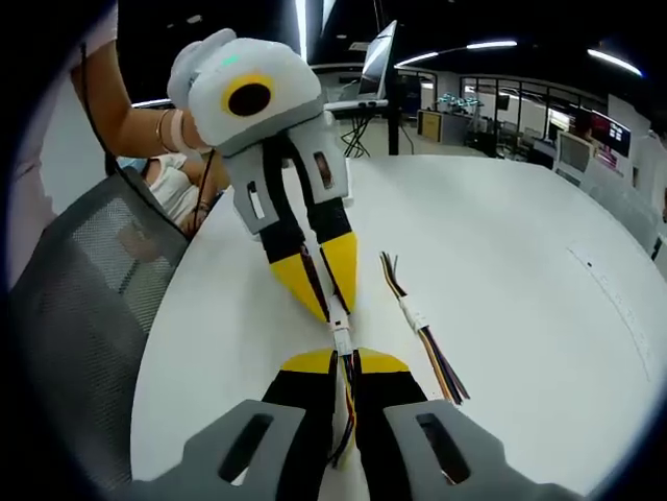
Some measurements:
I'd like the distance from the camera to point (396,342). Depth: 6.1 inches.
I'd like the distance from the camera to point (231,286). Depth: 8.4 inches.
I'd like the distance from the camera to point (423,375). Depth: 5.1 inches.
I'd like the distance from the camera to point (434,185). Depth: 15.0 inches.
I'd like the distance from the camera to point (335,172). Depth: 5.2 inches.
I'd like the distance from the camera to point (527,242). Depth: 9.0 inches.
